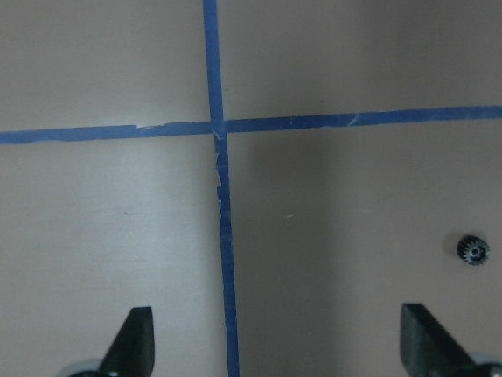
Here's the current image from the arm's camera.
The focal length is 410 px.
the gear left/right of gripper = Right
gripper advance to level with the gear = 6.3 inches
